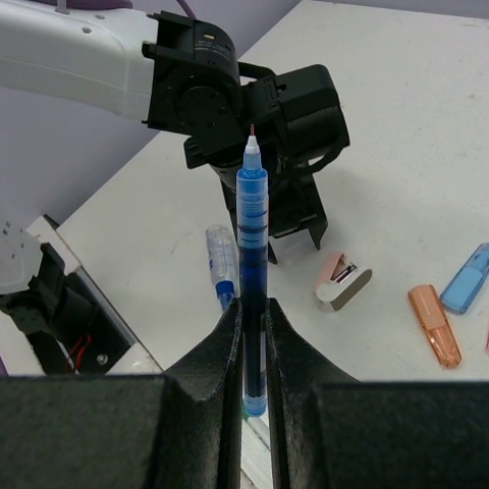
Q: Need depth of the pen near 253,201 from the camera.
A: Roughly 0.118 metres.
Q: Looking at the orange highlighter near 425,300, how wide is it?
A: Roughly 0.024 metres.
Q: Taking depth into account, what's the distance between the blue highlighter near 460,292 and the pen near 253,201?
A: Roughly 0.344 metres.
